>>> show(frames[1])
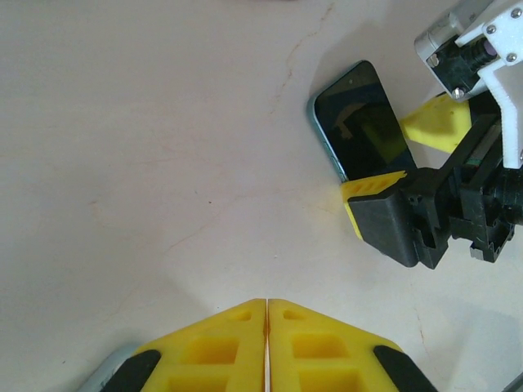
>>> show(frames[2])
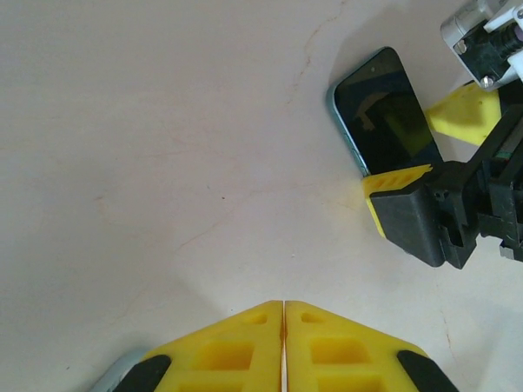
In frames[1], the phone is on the right.
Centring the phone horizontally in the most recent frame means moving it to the left.
